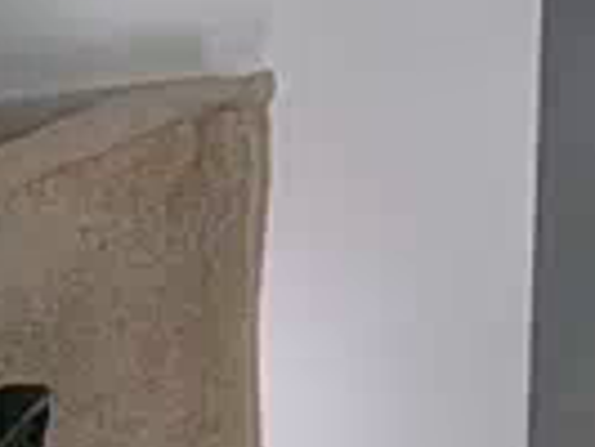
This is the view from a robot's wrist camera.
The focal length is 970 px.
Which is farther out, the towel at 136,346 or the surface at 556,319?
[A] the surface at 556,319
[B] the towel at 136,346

A

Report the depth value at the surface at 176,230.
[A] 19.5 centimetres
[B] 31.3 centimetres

B

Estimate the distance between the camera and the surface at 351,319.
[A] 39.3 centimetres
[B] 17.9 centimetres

A

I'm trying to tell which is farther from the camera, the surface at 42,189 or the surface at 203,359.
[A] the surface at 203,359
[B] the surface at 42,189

A

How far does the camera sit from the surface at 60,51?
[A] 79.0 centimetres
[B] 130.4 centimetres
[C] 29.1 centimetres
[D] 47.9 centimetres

C

